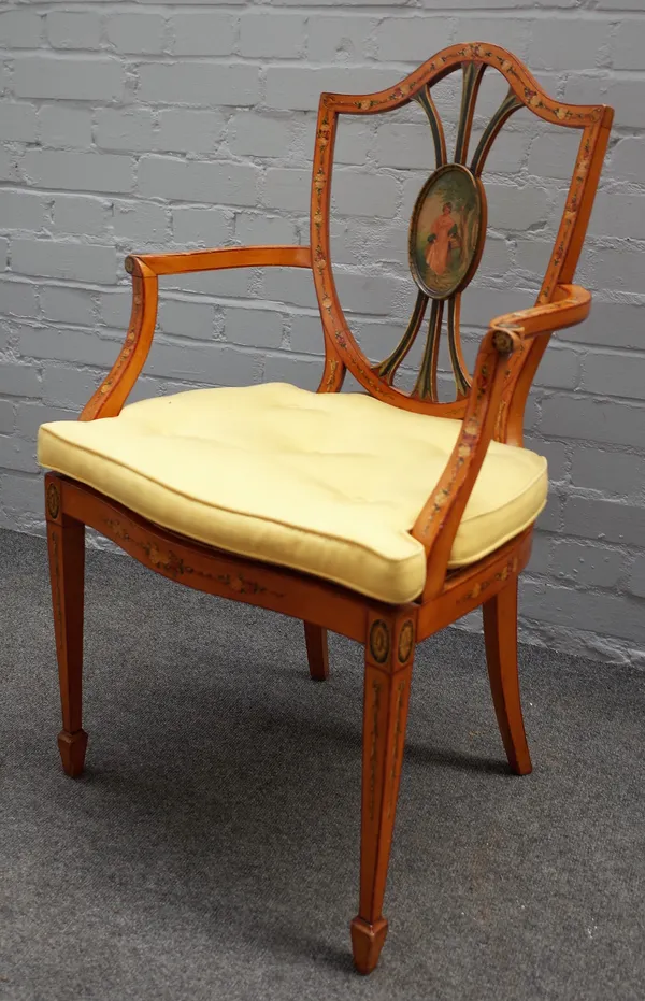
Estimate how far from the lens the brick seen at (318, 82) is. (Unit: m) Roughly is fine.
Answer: 2.7m.
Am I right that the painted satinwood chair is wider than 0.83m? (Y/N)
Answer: N.
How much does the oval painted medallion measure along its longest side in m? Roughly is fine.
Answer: 0.2m.
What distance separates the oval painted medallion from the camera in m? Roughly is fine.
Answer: 2.3m.
